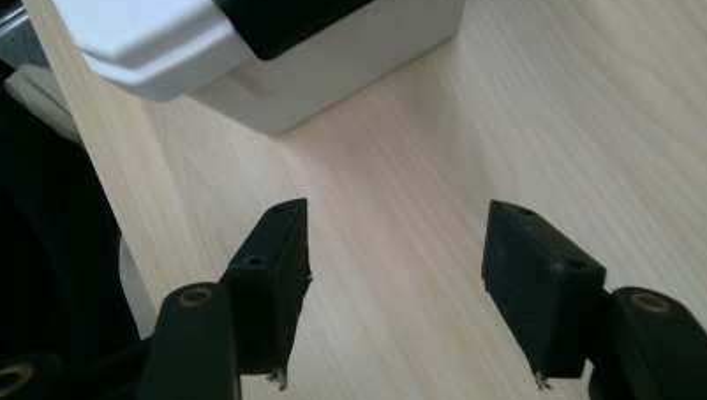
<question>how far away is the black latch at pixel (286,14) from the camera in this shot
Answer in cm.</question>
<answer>about 13.2 centimeters</answer>
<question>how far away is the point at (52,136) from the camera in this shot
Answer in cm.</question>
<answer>about 37.5 centimeters</answer>
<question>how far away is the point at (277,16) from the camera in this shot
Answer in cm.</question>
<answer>about 13.1 centimeters</answer>
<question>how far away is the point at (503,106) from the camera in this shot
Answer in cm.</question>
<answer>about 24.7 centimeters</answer>
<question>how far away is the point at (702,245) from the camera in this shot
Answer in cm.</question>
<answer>about 22.2 centimeters</answer>
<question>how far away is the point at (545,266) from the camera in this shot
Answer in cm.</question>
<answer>about 7.3 centimeters</answer>
